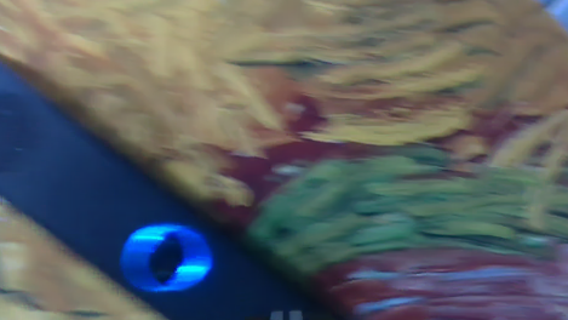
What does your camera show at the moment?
A blurred close view of a surface with yellow, green and dark red brushstroke-like patterns, crossed at the lower left by a dark strip bearing a shiny blue ring.
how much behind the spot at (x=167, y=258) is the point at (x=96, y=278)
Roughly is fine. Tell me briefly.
Around 0.05 metres, I think.
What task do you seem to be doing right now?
Unclear; perhaps moving over a painted-looking surface
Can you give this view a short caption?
A blurry dark bar with a glowing blue ring against a colourful, painterly surface.
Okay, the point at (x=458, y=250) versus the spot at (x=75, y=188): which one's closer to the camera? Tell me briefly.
The spot at (x=75, y=188) is the nearer one.
